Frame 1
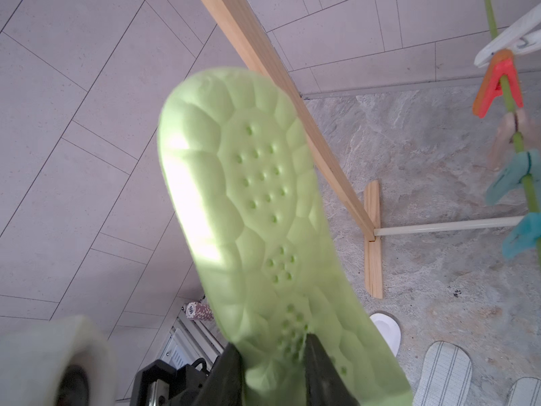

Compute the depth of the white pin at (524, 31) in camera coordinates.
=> ~6.6 inches
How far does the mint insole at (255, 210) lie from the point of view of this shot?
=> ~3.3 inches
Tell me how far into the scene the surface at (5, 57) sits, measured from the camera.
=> ~15.2 inches
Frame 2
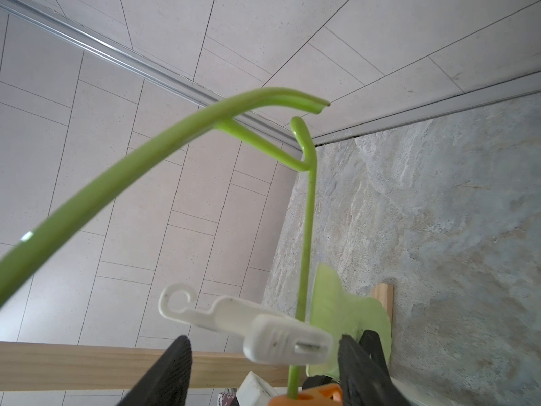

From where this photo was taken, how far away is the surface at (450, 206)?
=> ~11.9 inches
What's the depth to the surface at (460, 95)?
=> ~13.2 inches
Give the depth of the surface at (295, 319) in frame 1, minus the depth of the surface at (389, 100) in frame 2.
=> -12.4 inches
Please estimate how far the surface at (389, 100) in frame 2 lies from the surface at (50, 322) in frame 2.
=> ~33.8 inches
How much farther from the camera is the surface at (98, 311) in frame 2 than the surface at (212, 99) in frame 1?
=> 18.6 inches
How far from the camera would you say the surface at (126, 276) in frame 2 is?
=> ~22.4 inches
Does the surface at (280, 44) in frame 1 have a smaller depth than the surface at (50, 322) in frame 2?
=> no
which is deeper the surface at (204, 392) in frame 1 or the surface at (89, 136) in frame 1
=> the surface at (89, 136) in frame 1
